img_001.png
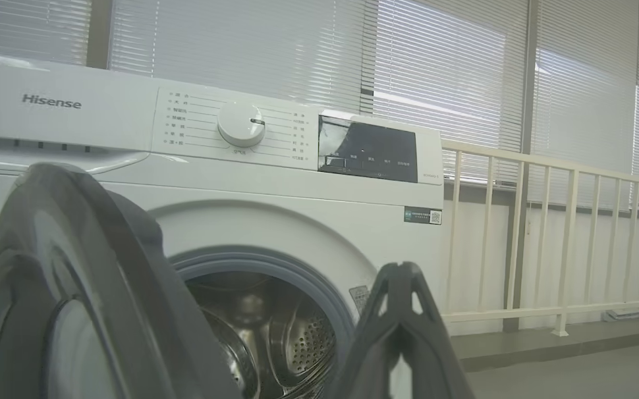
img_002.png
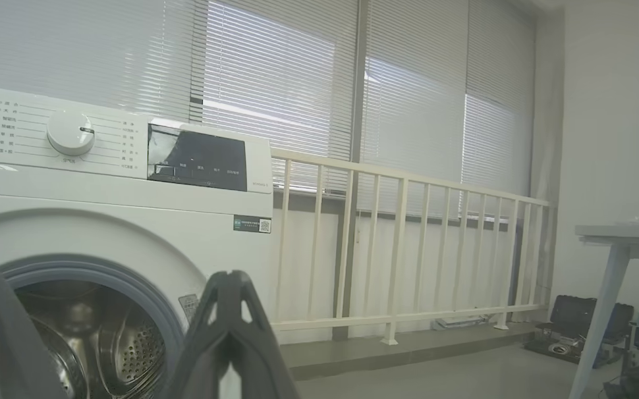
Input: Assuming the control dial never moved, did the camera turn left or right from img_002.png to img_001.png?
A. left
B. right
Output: A
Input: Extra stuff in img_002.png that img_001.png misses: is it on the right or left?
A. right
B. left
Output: A
